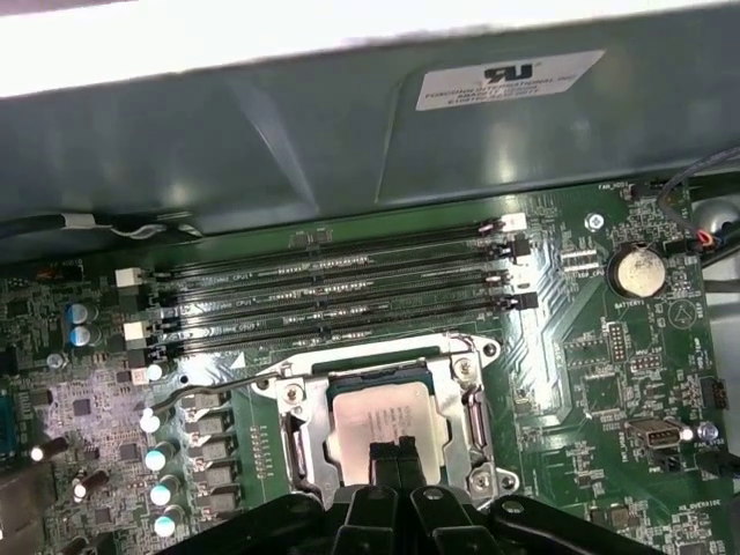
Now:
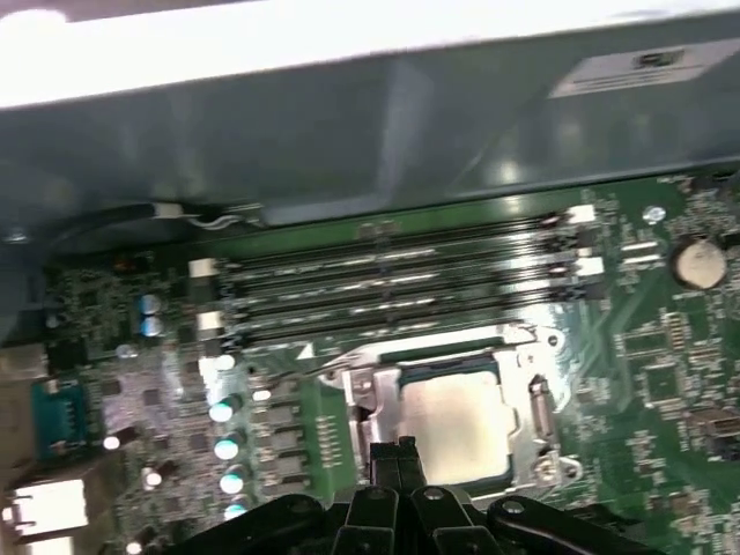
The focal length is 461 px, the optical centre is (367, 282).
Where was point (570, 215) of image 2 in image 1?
[502, 223]
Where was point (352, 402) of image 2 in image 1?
[284, 413]
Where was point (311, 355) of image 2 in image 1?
[243, 364]
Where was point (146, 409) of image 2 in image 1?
[77, 420]
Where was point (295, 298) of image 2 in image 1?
[226, 308]
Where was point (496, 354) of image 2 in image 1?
[430, 364]
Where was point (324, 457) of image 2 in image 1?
[258, 467]
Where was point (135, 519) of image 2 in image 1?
[65, 531]
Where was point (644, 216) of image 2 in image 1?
[585, 224]
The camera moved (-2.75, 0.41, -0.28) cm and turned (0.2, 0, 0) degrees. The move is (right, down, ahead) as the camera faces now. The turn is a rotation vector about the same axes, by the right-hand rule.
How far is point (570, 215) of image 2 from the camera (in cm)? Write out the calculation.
In image 1: (502, 223)
Lens distortion: small
Without the rotation = (502, 223) rotated by (-0.2, 0, 0) degrees = (502, 225)
Disparity in x = 502 - 570 = -68 px
Pixels from centre = 502 - 367 = 135 px
Depth = (focal length * move right - pixels from centre * move ahead) / disparity = (461 * (-2.75) - 135 * (-0.28)) / (-68) = (-1267.75 - (-37.8)) / (-68) = -1229.95 / (-68) = 18.1 cm
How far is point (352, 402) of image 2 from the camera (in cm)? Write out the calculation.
In image 1: (284, 413)
Lens distortion: small
Without the rotation = (284, 413) rotated by (-0.2, 0, 0) degrees = (284, 415)
Disparity in x = 284 - 352 = -68 px
Pixels from centre = 284 - 367 = -83 px
Depth = (focal length * move right - pixels from centre * move ahead) / disparity = (461 * (-2.75) - (-83) * (-0.28)) / (-68) = (-1267.75 - 23.24) / (-68) = -1290.99 / (-68) = 19.0 cm
